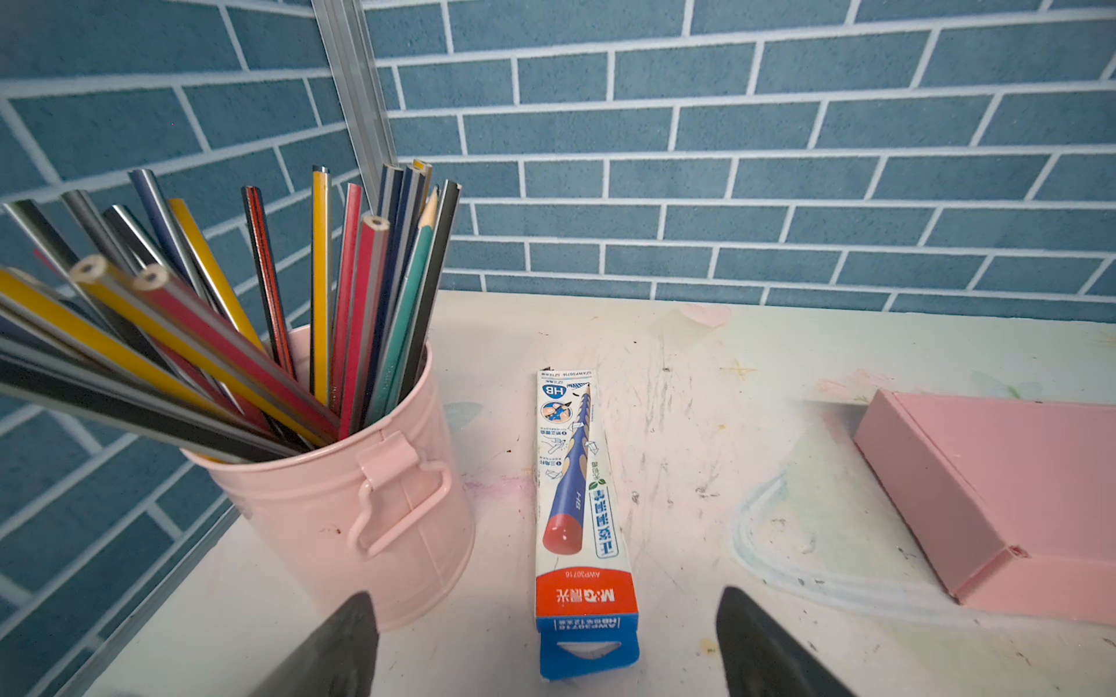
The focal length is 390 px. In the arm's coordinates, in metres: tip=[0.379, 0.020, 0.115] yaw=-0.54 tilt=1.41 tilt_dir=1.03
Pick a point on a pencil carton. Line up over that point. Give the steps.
Pencil carton: pixel (577, 502)
Where the gripper would land: below the image
Gap right in the image ~ 0.020 m
Gap up in the image ~ 0.099 m
Image right, in the arm's axes = (cos(yaw), sin(yaw)) = (cos(-0.54), sin(-0.54)) = (0.858, -0.514)
Image up, in the arm's axes = (-sin(yaw), cos(yaw)) = (0.514, 0.858)
Move = gap right * image right + gap up * image up = 0.020 * (0.858, -0.514) + 0.099 * (0.514, 0.858) = (0.068, 0.075) m
New position = tip + move = (0.379, 0.020) + (0.068, 0.075) = (0.447, 0.095) m
Length of the move = sqrt(0.068**2 + 0.075**2) = 0.101 m
Already lined up (within 0.02 m)? 0.101 >= 0.02, so no
